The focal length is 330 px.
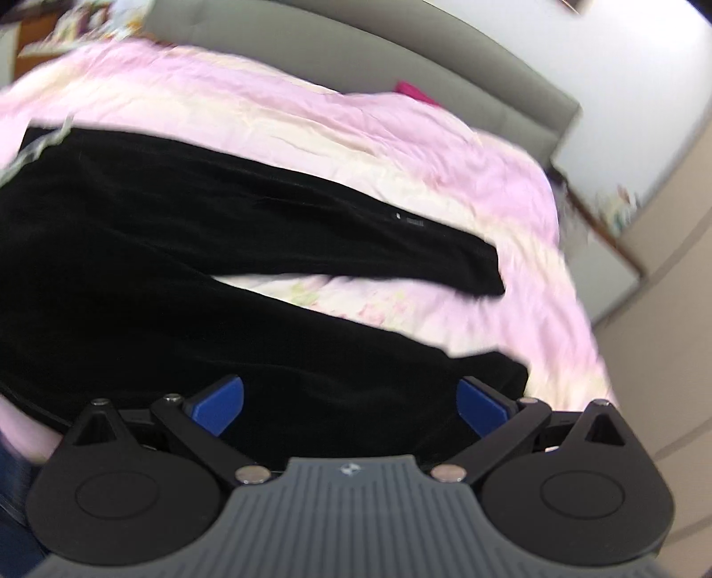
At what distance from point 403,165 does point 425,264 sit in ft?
1.04

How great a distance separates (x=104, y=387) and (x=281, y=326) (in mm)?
179

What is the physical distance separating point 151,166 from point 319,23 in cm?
90.4

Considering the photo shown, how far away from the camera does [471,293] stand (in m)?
0.50

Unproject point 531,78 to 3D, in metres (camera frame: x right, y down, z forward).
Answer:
(0.654, -0.822, 0.901)

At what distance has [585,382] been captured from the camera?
450 mm

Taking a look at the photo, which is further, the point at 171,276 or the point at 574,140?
the point at 574,140

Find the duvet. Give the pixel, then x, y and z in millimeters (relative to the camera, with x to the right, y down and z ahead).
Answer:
(311, 119), at (-97, -388, 641)

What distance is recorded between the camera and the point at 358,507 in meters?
0.05

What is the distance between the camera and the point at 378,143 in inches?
26.82

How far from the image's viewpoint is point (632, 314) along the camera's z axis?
1.13 m

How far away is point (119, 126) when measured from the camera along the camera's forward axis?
418 millimetres

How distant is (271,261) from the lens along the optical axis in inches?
14.76

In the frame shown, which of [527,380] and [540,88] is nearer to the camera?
[527,380]

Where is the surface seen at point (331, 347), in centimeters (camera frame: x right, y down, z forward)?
(-2.5, 4.9, 32.7)

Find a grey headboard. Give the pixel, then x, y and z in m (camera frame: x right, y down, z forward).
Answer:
[400, 48], at (0.153, -0.858, 0.892)

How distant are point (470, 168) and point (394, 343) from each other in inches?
23.88

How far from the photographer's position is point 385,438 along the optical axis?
11.03 inches

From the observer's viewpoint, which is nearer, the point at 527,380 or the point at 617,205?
the point at 527,380
